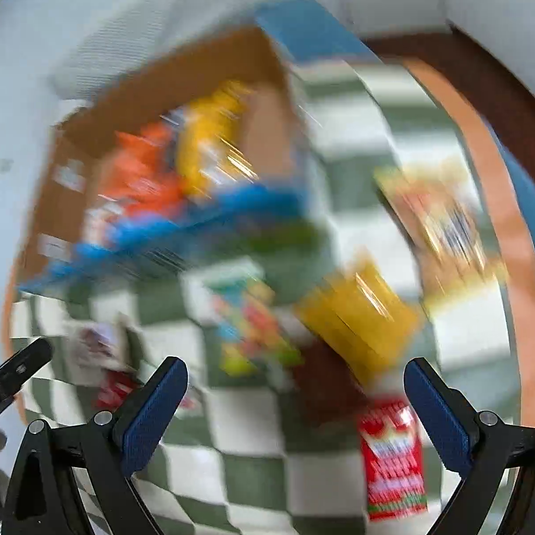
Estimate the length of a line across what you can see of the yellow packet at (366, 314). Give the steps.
Actual span ~ 7.1 cm
Edges: (331, 348), (392, 290)
Span in the image = sqrt((392 - 331)**2 + (348 - 290)**2) = 84 px
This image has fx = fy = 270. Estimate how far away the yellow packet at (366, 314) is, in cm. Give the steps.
Depth = focal length * actual span / span in the image = 270 * 7.1 / 84 = 22.8 cm
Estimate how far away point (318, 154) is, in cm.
25.4
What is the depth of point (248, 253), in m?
0.251
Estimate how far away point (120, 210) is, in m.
0.278
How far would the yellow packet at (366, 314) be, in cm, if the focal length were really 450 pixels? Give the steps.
Depth = focal length * actual span / span in the image = 450 * 7.1 / 84 = 38.0 cm
